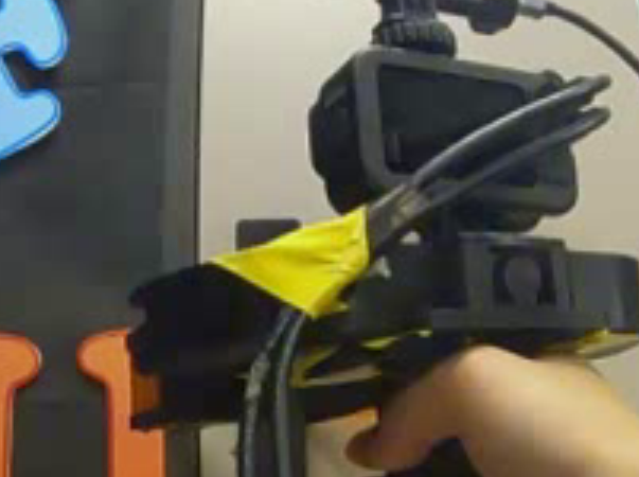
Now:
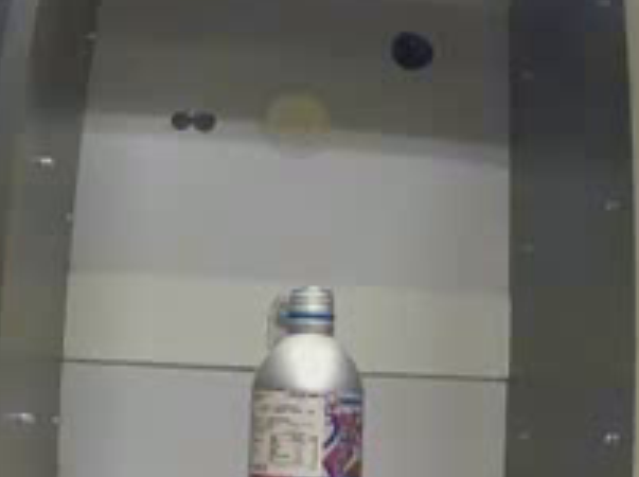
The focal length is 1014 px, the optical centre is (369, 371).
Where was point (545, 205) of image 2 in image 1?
out of view
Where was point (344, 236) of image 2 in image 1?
hidden
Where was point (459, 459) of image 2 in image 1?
out of view
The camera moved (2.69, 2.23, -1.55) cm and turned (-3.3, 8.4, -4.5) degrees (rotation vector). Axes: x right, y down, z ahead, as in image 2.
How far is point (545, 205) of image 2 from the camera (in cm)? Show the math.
Same point in image 1: out of view, so can't triangulate
Estimated depth ~ 71.7 cm
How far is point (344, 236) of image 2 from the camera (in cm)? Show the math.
Same point in image 1: hidden, so can't triangulate
Estimated depth ~ 77.5 cm
